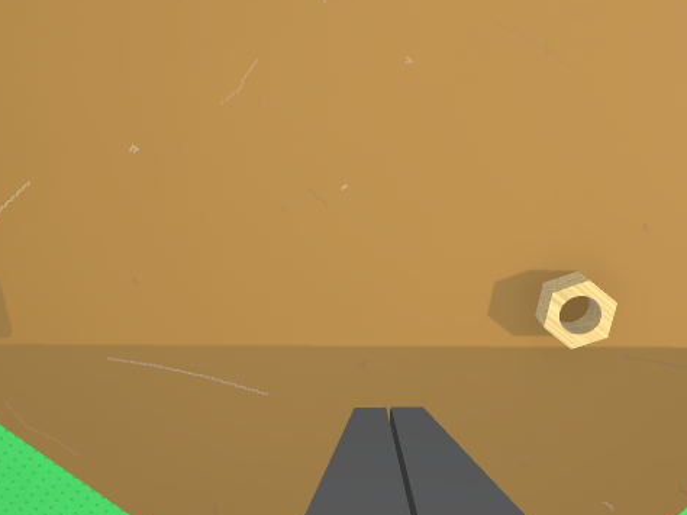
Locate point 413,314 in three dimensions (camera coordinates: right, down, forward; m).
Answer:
(0.019, 0.015, 0.159)

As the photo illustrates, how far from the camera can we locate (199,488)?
17.6cm

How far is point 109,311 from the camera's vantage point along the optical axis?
0.163m

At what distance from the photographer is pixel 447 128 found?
146 mm

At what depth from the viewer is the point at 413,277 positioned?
15.6 cm

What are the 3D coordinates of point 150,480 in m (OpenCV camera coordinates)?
(-0.059, 0.068, 0.177)

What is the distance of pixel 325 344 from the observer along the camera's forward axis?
0.162 metres

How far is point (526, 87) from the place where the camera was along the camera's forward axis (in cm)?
14.3

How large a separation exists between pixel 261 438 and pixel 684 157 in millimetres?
135

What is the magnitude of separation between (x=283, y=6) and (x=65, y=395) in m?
0.125

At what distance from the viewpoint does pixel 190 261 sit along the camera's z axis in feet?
0.519

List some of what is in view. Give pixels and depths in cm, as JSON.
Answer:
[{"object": "nut", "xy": [586, 324], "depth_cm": 15.3}]

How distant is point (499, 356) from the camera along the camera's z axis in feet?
0.528
